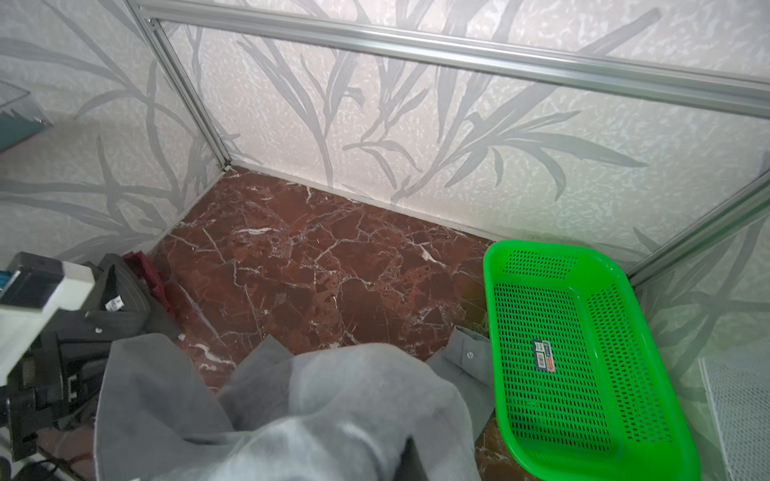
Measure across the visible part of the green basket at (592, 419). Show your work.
Actual span ≈ 27.2 cm
Edges: (494, 369), (658, 354)
Span in the image = sqrt((658 - 494)^2 + (369 - 354)^2) = 165 px
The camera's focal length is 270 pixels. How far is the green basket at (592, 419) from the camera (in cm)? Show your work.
Depth = focal length * actual span / span in the image = 270 * 27.2 / 165 = 44.5 cm
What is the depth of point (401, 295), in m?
0.61
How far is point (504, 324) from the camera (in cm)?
57.1
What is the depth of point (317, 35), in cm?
49.3
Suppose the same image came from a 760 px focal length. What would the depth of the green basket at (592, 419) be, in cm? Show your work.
Depth = focal length * actual span / span in the image = 760 * 27.2 / 165 = 125.3 cm
